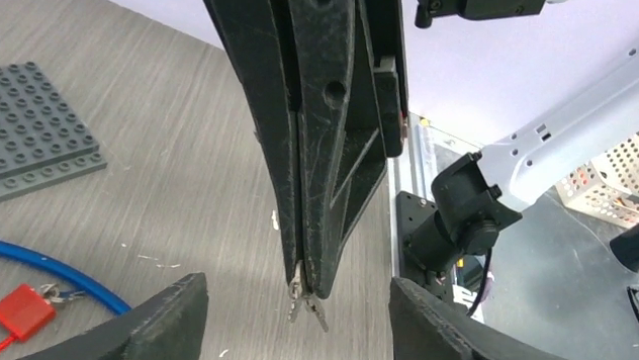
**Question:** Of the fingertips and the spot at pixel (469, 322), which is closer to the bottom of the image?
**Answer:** the spot at pixel (469, 322)

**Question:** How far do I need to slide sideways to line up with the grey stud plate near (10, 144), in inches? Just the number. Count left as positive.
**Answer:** 10.5

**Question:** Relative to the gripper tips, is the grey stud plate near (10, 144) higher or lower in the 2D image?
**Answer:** higher

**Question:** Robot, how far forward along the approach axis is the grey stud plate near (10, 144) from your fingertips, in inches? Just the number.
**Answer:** 9.3

